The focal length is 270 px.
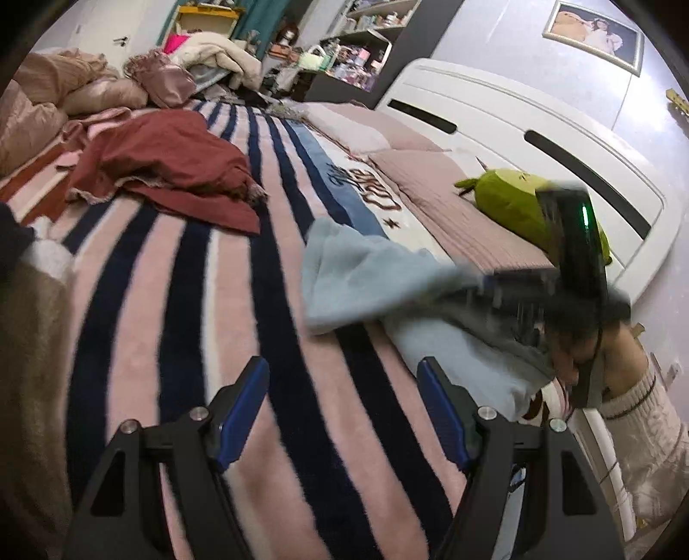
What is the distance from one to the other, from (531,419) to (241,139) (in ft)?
2.596

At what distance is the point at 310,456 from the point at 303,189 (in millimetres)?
416

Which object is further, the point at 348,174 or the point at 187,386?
the point at 348,174

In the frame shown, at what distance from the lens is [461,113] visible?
83.5 centimetres

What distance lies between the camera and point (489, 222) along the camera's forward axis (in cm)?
49.2

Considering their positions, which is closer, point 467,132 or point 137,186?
point 137,186

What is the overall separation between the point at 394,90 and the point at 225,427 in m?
1.633

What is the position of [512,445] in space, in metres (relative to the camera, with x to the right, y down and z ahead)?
(0.051, 0.046, 0.056)

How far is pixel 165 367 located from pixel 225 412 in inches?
3.84

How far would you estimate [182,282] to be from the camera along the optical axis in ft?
0.624

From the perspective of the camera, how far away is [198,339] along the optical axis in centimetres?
16.3

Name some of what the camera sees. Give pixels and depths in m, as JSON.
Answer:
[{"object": "white headboard", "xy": [495, 107], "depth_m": 0.709}, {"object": "striped blanket", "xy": [181, 353], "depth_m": 0.150}]

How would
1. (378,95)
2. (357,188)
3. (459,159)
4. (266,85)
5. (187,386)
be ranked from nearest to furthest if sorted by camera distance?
(187,386)
(357,188)
(459,159)
(378,95)
(266,85)

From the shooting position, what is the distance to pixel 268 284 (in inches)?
9.11

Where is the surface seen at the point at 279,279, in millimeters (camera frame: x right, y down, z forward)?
(-59, -11, 242)

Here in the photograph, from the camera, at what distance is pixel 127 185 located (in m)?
0.224

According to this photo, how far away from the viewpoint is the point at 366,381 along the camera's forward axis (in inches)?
7.73

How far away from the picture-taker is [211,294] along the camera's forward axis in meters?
0.195
